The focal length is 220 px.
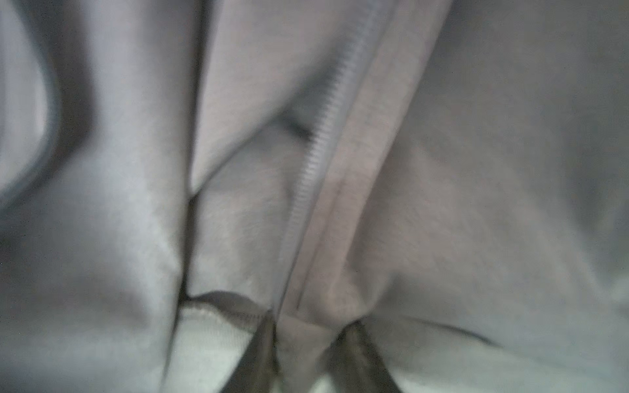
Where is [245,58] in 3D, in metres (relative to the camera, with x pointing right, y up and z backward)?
(-0.020, 0.040, -0.068)

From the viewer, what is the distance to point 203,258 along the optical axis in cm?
9.0

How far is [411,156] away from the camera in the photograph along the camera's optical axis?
0.249ft

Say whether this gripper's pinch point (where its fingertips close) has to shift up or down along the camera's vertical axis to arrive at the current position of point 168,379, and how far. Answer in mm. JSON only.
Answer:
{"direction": "down", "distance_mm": 31}

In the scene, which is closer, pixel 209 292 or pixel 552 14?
pixel 552 14

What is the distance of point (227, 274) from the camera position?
0.298 feet

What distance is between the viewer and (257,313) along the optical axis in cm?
9.4

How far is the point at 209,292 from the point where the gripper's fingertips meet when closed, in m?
0.044

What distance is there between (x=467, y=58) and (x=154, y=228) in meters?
0.120

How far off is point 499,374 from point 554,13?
11.6 cm

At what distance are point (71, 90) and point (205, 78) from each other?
1.80 inches

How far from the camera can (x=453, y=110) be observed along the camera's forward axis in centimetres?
7.2

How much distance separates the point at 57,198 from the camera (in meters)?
0.080

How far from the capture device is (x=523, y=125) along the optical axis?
0.071m

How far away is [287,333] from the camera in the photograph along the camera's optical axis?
8.1 centimetres

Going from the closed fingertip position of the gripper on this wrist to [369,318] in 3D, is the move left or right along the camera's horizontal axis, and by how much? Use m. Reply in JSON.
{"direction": "right", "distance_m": 0.024}

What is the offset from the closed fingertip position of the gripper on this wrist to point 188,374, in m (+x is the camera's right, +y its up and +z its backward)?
(-0.056, -0.029, -0.009)

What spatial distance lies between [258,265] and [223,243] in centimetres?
1.6

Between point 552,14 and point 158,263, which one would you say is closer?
point 552,14

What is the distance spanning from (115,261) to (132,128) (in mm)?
50

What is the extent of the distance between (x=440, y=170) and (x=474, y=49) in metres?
0.036

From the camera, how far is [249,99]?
0.231 feet

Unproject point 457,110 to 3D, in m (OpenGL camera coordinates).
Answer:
(0.048, 0.026, -0.072)

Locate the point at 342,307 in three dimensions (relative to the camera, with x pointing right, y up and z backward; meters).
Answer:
(0.012, -0.039, -0.081)
